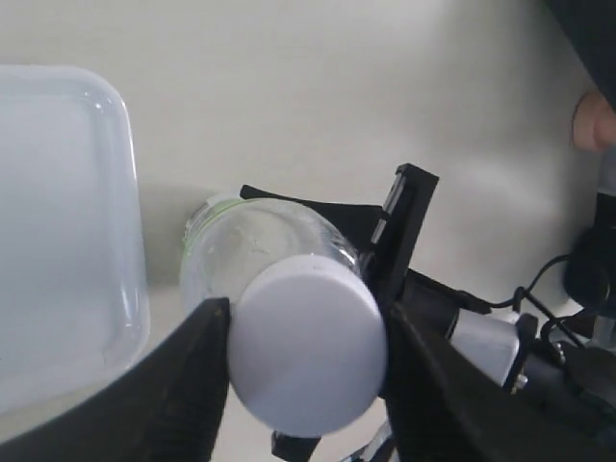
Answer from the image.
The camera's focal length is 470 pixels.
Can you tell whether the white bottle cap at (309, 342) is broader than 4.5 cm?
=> No.
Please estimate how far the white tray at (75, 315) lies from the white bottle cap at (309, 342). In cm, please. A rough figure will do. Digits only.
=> 24
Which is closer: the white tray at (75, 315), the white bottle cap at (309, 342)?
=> white bottle cap
